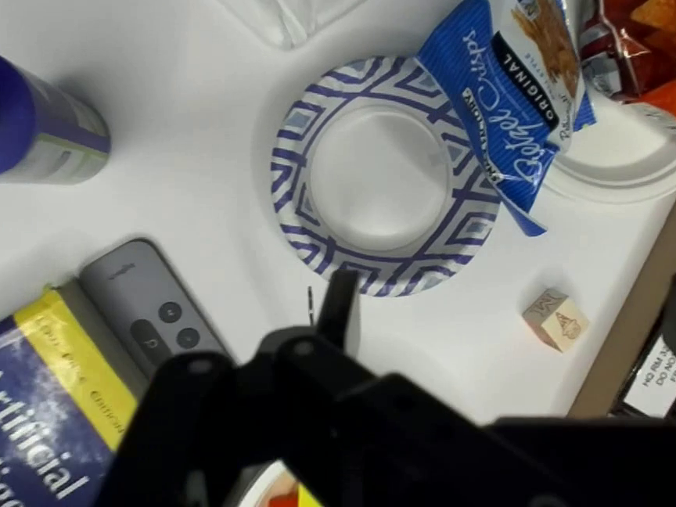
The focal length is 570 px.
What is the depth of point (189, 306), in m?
0.354
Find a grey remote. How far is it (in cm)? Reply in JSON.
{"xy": [130, 282], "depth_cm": 34.4}
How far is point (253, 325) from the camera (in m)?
0.372
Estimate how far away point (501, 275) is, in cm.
42.1
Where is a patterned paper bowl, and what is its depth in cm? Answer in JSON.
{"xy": [384, 195], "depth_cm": 39.0}
